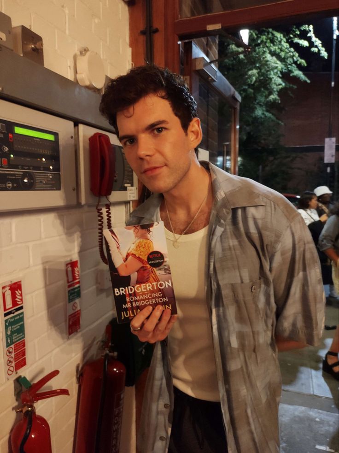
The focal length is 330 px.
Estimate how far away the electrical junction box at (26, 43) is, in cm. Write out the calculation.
Endpoints: (13, 27), (43, 65)
Physical span ≈ 16.0 cm
Apparent span = √((43 - 13)² + (65 - 27)²) = 48 px
Depth = focal length · physical span / apparent span = 330 · 16.0 / 48 = 110.0 cm
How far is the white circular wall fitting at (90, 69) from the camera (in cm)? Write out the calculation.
Endpoints: (90, 50), (90, 88)
Physical span ≈ 16.2 cm
Apparent span = 88 - 50 = 38 px
Depth = focal length · physical span / apparent span = 330 · 16.2 / 38 = 140.7 cm
